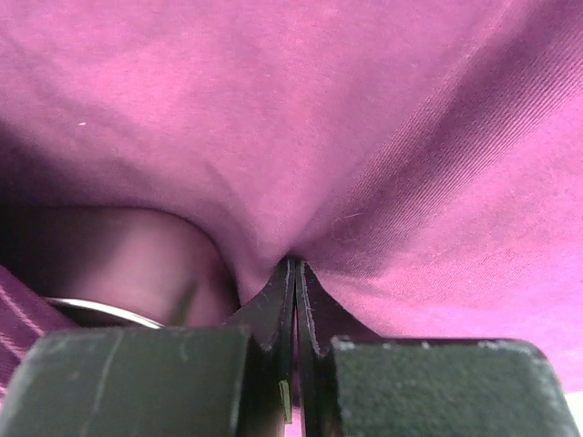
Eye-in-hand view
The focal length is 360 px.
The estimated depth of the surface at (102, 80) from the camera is 9.9 cm.
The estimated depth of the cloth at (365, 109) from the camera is 10.0 cm.
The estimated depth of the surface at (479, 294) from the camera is 15.4 cm.
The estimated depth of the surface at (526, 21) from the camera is 7.9 cm.
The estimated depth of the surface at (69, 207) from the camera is 12.9 cm.
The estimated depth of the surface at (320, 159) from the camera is 11.2 cm.
